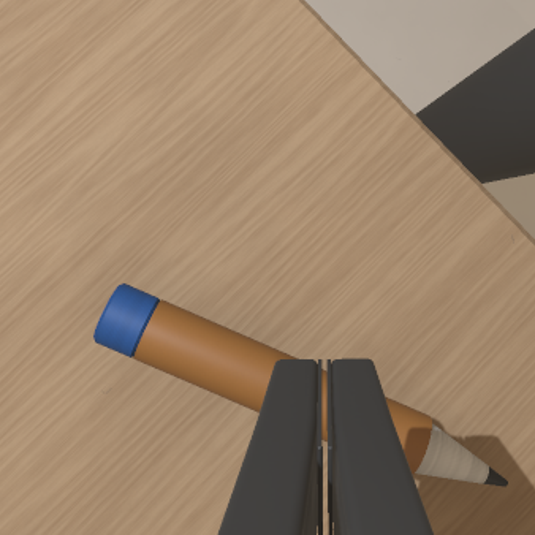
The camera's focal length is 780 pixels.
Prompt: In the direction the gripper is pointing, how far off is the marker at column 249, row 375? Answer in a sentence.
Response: It's 6.7 cm.

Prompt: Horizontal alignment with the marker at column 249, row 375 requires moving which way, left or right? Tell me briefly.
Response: Left, as far as I can tell.

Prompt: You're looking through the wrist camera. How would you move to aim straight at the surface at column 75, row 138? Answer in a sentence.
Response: You'd go 7.8 cm left and 2.8 cm up.

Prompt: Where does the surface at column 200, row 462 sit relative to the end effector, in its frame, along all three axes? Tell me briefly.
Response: 3.8 cm left, 6.7 cm down and 7.4 cm forward.

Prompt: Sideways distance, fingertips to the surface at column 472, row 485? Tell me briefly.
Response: Best guess: 4.7 cm right.

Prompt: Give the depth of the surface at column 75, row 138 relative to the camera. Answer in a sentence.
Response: It's 24.3 cm away.

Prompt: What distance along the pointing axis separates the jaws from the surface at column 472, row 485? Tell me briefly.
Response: Something like 7.7 cm.

